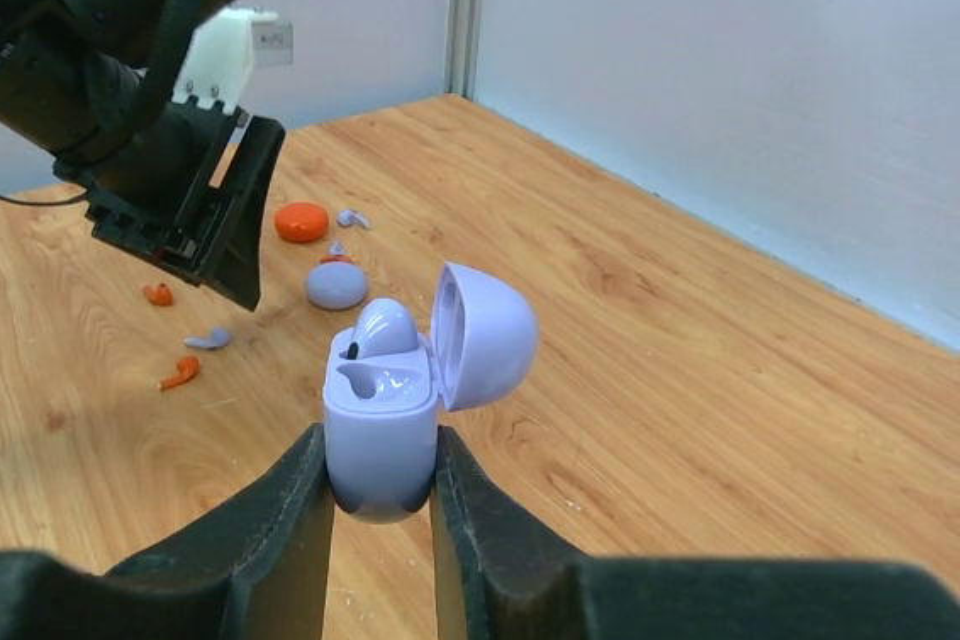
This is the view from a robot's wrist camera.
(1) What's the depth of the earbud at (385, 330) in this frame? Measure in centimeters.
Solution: 13.1 cm.
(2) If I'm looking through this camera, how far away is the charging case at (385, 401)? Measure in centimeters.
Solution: 11.2 cm.
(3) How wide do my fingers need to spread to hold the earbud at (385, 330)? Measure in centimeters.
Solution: 1.2 cm.
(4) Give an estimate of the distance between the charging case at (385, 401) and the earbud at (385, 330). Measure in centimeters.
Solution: 2.3 cm.
